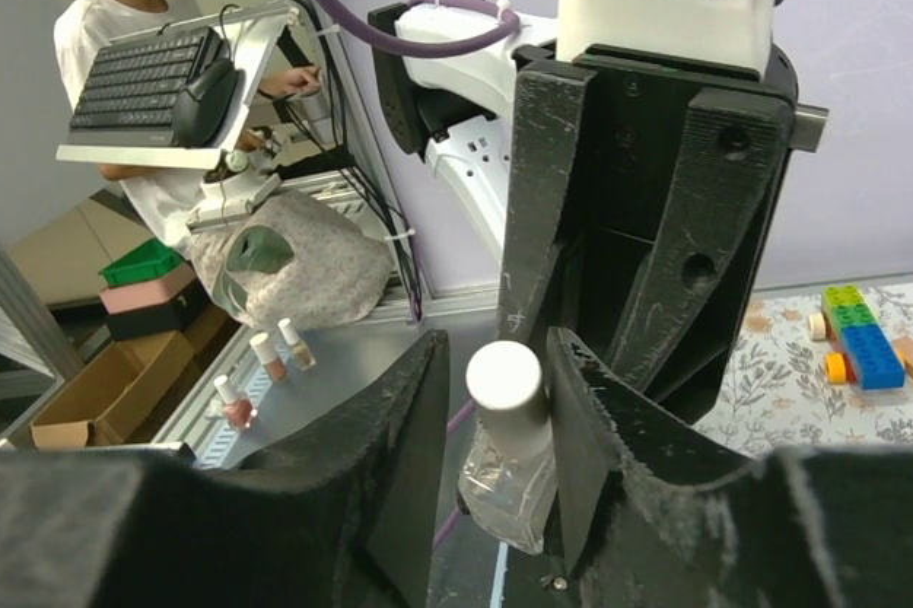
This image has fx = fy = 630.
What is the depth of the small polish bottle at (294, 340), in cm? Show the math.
True size ≈ 7.0 cm
Opposite edges: (284, 319), (308, 367)
Apparent size = √((308 − 284)² + (367 − 319)²) = 54 px
Depth = focal length × true size ÷ apparent size = 630 × 7.0 ÷ 54 = 81.7 cm
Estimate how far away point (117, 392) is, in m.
2.129
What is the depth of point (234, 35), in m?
0.693
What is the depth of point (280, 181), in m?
1.445
